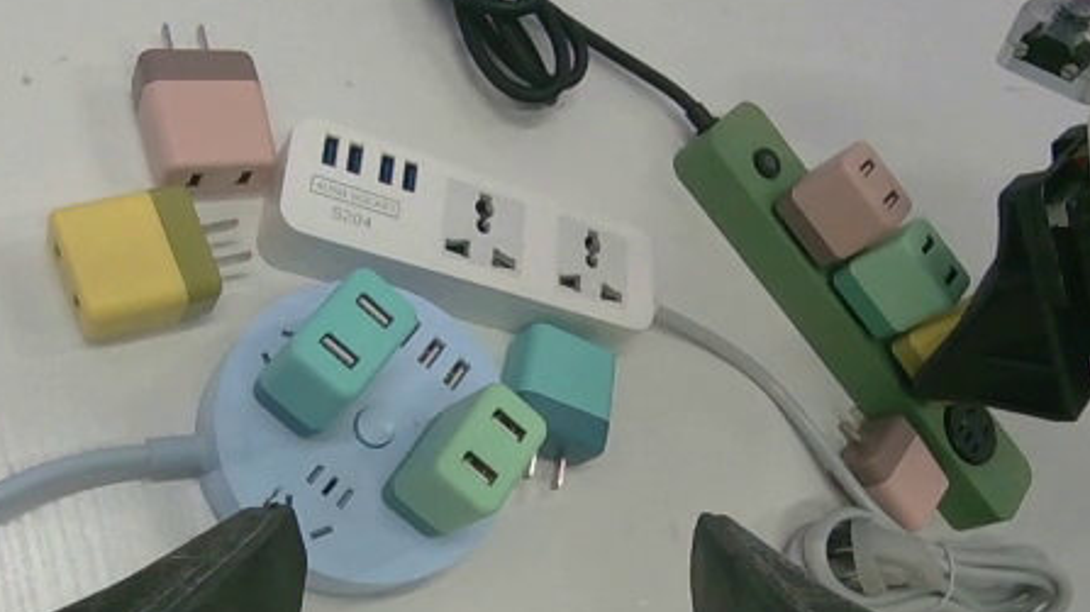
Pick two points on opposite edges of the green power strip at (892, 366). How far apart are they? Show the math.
Actual size ≈ 24.2 cm
Edge pixels: (710, 130), (1010, 518)
Apparent size = √((1010 - 710)² + (518 - 130)²) = 490 px
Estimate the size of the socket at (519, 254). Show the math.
Actual size ≈ 15.5 cm
Edge pixels: (281, 188), (653, 291)
Apparent size = √((653 - 281)² + (291 - 188)²) = 386 px
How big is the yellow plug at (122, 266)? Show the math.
Actual size ≈ 4.7 cm
Edge pixels: (61, 280), (211, 247)
Apparent size = √((211 - 61)² + (280 - 247)²) = 154 px
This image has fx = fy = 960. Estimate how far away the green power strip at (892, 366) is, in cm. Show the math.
Depth = focal length · actual size / apparent size = 960 · 24.2 / 490 = 47.4 cm
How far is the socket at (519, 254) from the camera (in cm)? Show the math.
Depth = focal length · actual size / apparent size = 960 · 15.5 / 386 = 38.5 cm
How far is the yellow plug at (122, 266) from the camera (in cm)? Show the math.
Depth = focal length · actual size / apparent size = 960 · 4.7 / 154 = 29.3 cm
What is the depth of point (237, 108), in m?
0.335
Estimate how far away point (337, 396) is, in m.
0.276
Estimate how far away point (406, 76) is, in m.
0.406
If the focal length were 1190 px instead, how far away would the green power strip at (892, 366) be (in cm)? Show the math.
Depth = focal length · actual size / apparent size = 1190 · 24.2 / 490 = 58.8 cm
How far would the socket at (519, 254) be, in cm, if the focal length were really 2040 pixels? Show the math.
Depth = focal length · actual size / apparent size = 2040 · 15.5 / 386 = 81.9 cm
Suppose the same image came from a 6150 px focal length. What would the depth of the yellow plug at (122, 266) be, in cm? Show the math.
Depth = focal length · actual size / apparent size = 6150 · 4.7 / 154 = 187.7 cm
